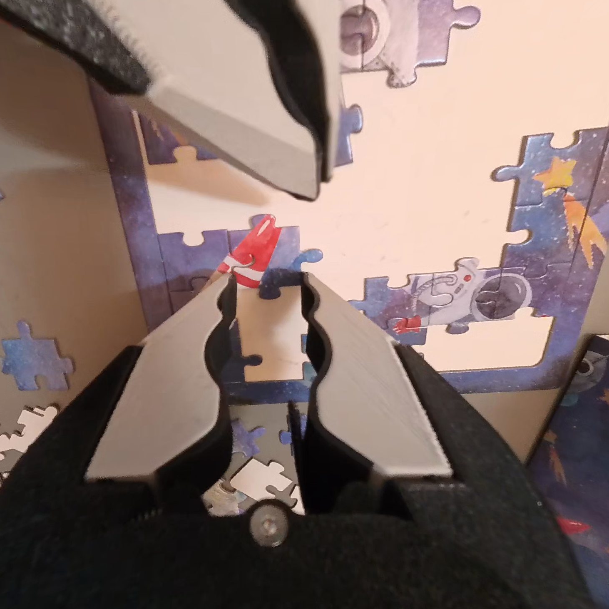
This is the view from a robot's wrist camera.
- Let me know how far beyond the spot at pixel (174, 327) the spot at pixel (483, 113) sits along the viewing direction. Report lengths in centimeters. Round it. Digits only.
= 4
- What's the range from the camera to the spot at pixel (489, 30)? Report lengths in centimeters. Round it. Digits only.
= 13
- How far into the scene is the spot at pixel (554, 192), counting from the camera? Report lengths in centimeters. Round it. Digits only.
= 16
- What's the camera depth reading for the spot at pixel (364, 53)? Report lengths in centimeters. Round it. Digits only.
= 13
- How much distance separates the camera from the spot at pixel (296, 263)? Report lengths in centimeters. Round it. Digits only.
= 16
- What is the distance between the camera and the spot at pixel (41, 289)? Report lengths in centimeters. Round it. Digits only.
= 15
